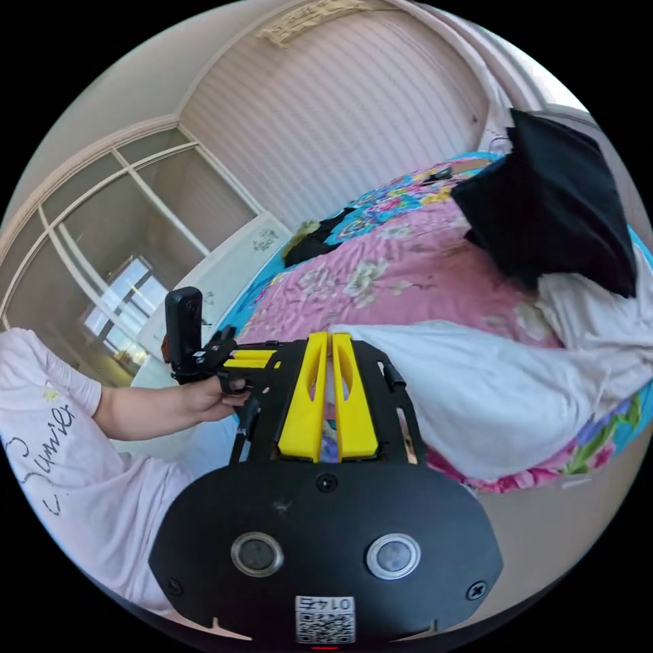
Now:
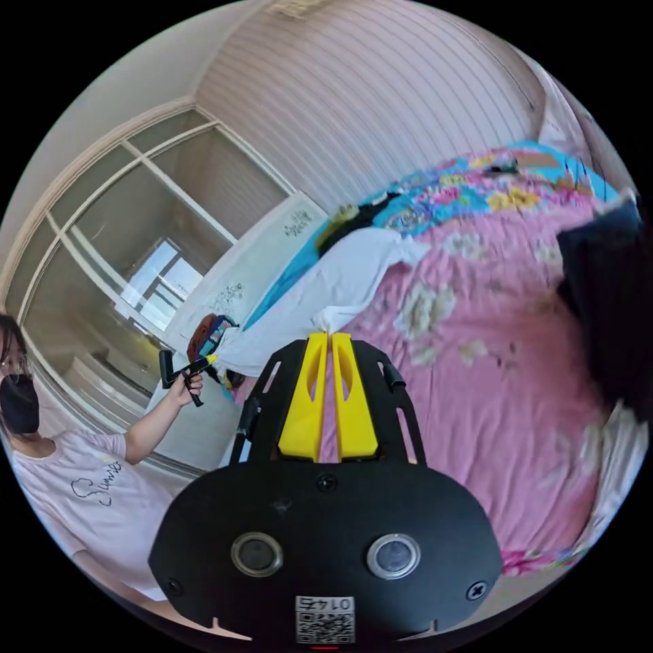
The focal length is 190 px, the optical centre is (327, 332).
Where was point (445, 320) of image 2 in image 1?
[380, 276]
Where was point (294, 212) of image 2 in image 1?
[262, 230]
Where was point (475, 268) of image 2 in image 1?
[403, 241]
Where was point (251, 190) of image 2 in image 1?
[223, 209]
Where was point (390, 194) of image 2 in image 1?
[346, 209]
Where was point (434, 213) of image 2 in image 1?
[378, 217]
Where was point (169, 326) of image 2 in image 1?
[141, 332]
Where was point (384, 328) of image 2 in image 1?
[336, 295]
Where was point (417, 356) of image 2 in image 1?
[361, 302]
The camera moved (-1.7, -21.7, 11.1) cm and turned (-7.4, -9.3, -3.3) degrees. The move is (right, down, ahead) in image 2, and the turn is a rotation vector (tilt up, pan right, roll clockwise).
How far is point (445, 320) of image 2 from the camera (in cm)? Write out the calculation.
In image 1: (380, 276)
Lens distortion: too large to triangulate
Estimated depth ≈ 43.4 cm
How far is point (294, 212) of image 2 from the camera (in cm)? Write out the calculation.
In image 1: (262, 230)
Lens distortion: too large to triangulate
Estimated depth ≈ 195.7 cm
